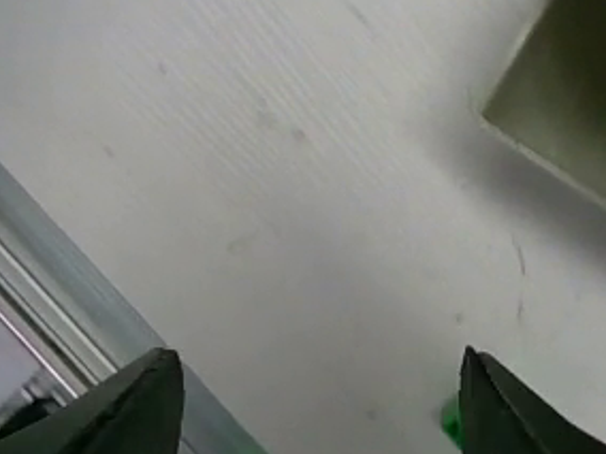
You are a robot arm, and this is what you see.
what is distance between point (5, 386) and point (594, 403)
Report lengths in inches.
Approximately 10.3 in
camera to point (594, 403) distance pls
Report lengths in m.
Approximately 0.340 m
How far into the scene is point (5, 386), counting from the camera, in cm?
Approximately 38.6 cm
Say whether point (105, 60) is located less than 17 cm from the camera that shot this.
No
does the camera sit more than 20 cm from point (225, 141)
Yes
